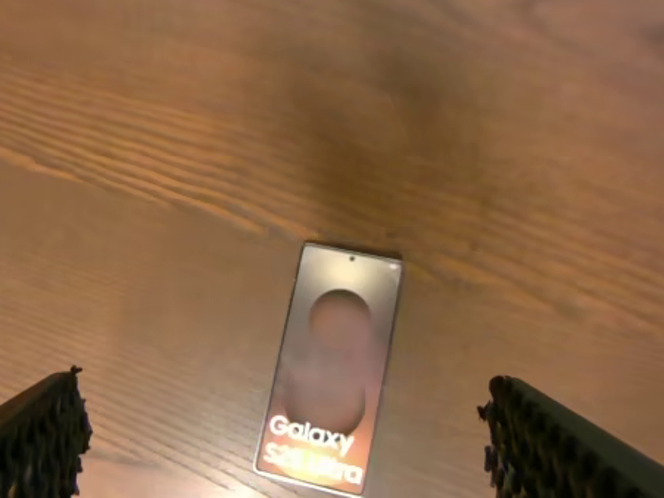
fingertip-to-phone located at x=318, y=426 distance: 0.255 m.
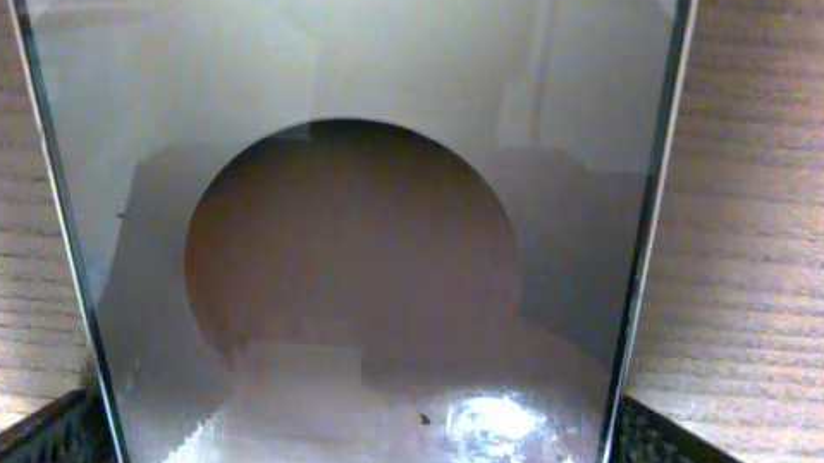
fingertip-to-phone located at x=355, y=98 distance: 0.056 m.
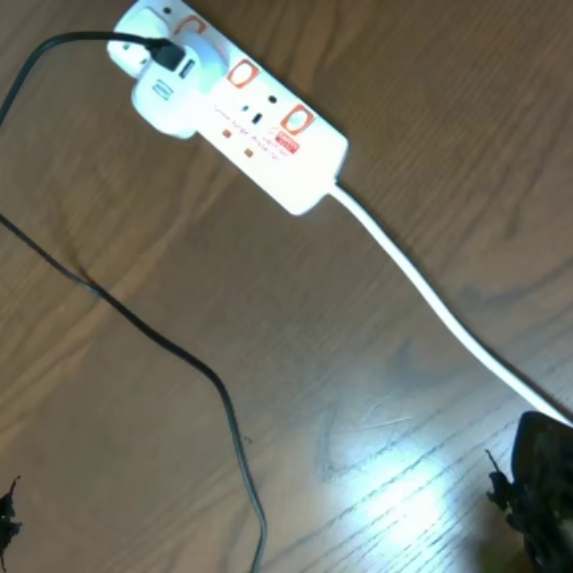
fingertip-to-socket distance: 0.319 m.
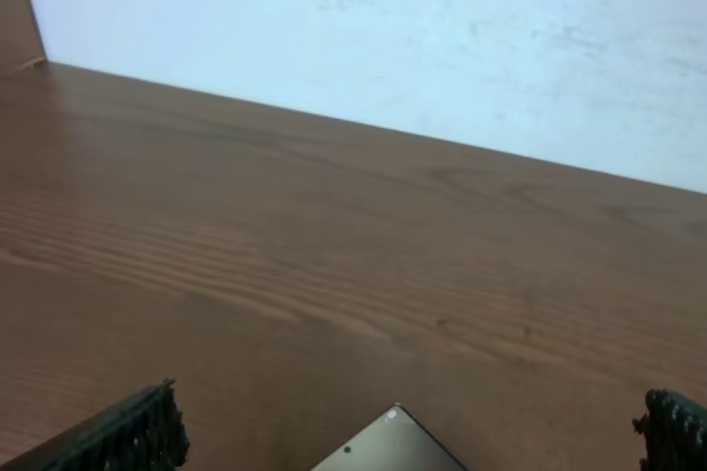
fingertip-to-phone distance: 0.158 m.
